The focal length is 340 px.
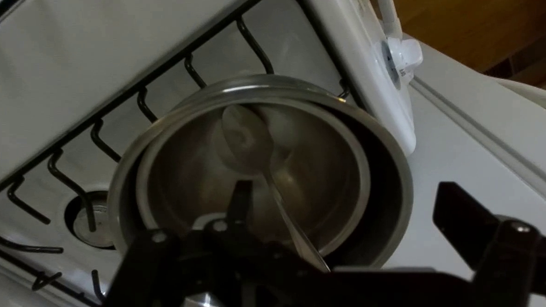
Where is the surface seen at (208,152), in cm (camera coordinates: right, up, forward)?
(-5.9, 0.1, 31.2)

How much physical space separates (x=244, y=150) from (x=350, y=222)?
0.112 meters

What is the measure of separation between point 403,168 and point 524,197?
0.256m

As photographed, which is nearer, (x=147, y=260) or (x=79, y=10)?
(x=147, y=260)

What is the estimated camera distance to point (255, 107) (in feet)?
0.995

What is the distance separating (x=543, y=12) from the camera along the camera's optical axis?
130.5 centimetres

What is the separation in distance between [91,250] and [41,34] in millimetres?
266

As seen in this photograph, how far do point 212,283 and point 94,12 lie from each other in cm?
27.0

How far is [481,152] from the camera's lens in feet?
1.494

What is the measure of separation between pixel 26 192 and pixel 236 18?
0.981ft

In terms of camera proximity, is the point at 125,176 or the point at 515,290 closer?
the point at 515,290

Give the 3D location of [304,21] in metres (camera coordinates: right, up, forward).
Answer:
(0.029, 0.122, 0.315)

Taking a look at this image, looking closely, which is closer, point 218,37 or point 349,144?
point 349,144

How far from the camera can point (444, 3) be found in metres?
1.246

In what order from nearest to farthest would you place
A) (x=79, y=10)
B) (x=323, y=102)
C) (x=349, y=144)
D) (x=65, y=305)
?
(x=323, y=102) → (x=349, y=144) → (x=79, y=10) → (x=65, y=305)

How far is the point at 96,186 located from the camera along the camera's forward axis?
1.280 ft

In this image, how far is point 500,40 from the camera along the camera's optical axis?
1.352 m

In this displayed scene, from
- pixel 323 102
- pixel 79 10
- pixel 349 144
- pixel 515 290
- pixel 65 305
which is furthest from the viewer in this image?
pixel 65 305

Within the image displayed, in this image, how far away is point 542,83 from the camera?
147.3 centimetres

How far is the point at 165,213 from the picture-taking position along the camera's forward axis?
11.09 inches

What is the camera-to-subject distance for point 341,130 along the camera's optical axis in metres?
0.233

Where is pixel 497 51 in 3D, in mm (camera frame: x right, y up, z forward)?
(914, 417, 1375)

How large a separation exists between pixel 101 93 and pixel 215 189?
0.466 ft
